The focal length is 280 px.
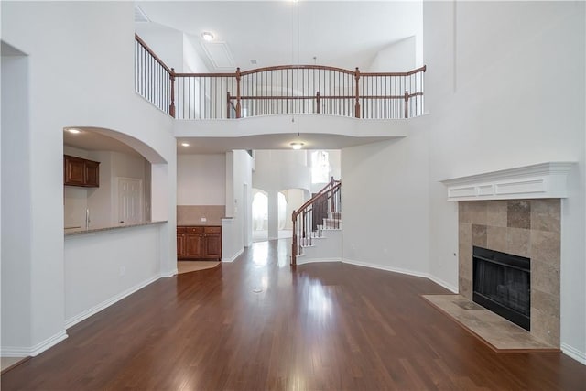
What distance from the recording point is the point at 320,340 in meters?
2.79

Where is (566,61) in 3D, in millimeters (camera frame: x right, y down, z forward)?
(2446, -1197, 2486)

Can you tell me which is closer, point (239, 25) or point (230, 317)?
point (230, 317)

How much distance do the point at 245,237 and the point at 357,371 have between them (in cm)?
707

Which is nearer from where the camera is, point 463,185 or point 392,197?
point 463,185

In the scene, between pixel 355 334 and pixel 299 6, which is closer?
pixel 355 334

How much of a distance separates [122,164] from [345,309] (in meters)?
6.34

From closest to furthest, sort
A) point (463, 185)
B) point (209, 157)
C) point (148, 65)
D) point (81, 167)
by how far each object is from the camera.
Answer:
point (463, 185) < point (148, 65) < point (81, 167) < point (209, 157)

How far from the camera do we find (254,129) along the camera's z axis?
5.35m

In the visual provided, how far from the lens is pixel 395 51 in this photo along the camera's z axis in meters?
7.15

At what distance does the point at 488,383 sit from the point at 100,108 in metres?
4.80

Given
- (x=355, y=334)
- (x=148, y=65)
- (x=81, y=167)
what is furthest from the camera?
(x=81, y=167)

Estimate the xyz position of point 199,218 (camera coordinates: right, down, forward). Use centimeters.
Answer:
(-252, 62, 747)

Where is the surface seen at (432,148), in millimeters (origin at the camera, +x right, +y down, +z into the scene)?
(2519, -843, 5012)

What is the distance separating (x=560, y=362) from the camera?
2406mm

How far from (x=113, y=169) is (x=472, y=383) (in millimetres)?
7578

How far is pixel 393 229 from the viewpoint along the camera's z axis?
18.7 feet

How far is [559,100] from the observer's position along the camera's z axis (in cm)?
255

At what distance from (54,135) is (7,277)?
1396 millimetres

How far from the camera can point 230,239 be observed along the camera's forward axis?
22.1 ft

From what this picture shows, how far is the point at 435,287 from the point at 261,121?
4.23 m

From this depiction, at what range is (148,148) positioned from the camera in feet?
15.2

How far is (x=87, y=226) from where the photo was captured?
606 cm
